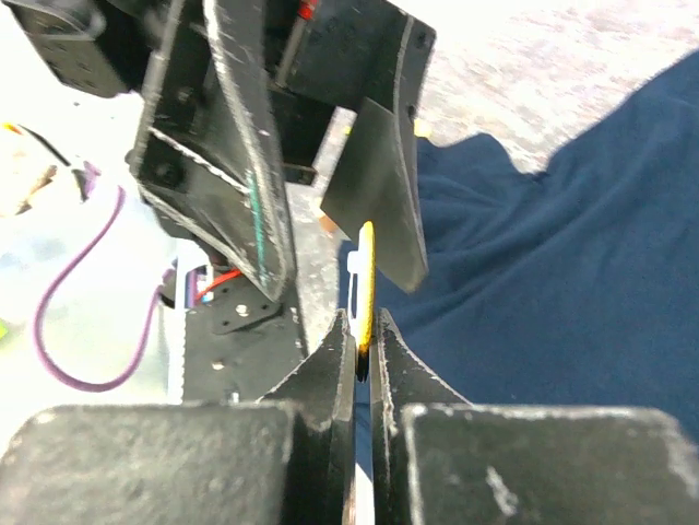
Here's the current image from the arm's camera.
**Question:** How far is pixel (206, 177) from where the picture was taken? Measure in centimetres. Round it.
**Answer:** ~18 cm

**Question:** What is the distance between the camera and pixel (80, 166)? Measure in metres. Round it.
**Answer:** ~0.73 m

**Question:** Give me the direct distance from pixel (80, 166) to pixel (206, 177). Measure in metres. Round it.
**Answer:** ~0.67 m

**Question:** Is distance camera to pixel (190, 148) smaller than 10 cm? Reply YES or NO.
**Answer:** NO

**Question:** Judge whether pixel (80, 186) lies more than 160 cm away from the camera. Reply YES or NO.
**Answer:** NO

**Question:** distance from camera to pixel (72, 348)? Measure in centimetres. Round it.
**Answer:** ~51 cm

